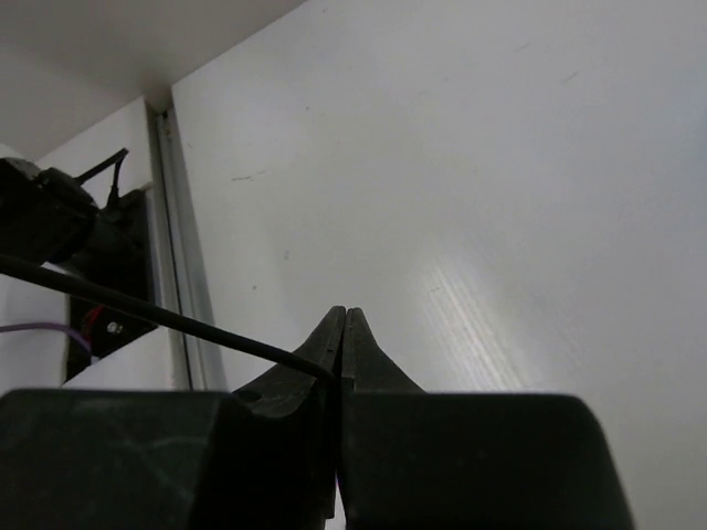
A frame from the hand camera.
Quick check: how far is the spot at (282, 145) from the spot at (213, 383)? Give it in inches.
10.0 inches
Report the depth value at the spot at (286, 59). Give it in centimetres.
54.3 centimetres
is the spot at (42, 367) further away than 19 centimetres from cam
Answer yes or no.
yes
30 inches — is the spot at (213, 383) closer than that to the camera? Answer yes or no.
yes
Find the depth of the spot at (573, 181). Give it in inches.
12.7 inches
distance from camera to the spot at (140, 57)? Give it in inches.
22.7 inches
